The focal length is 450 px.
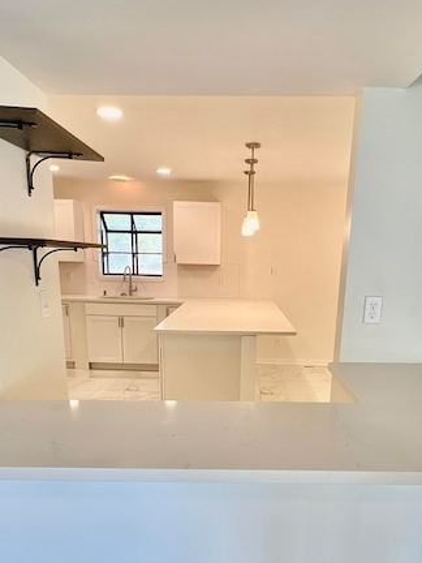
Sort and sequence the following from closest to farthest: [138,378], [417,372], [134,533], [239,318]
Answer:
1. [134,533]
2. [417,372]
3. [239,318]
4. [138,378]

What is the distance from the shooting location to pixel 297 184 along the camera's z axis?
235 inches

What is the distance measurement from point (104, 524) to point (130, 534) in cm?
8

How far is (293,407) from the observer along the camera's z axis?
1403 mm

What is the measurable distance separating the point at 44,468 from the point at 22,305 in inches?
36.2

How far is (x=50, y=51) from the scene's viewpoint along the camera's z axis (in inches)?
62.8

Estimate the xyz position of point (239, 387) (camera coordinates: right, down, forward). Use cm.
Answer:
(23, 87, 349)

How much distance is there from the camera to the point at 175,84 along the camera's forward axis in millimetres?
1798

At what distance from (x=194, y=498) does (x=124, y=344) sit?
464 centimetres

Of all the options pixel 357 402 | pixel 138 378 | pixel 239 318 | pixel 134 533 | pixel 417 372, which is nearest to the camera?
pixel 134 533

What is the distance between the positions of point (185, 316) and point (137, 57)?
2.58 meters

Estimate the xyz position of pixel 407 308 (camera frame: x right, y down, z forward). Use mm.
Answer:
(830, 130, 1884)

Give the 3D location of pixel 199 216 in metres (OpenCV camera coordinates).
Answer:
(-0.12, -0.71, 5.86)

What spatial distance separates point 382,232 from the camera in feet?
6.18

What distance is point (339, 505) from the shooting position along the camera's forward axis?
115 cm

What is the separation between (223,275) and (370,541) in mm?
5138

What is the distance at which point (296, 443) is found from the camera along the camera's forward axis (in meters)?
1.12

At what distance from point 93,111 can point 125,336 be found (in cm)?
331

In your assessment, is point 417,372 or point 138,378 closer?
point 417,372

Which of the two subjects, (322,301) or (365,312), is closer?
(365,312)

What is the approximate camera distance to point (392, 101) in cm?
187

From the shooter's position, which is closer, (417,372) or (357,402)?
(357,402)

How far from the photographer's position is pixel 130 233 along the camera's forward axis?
6.36 m
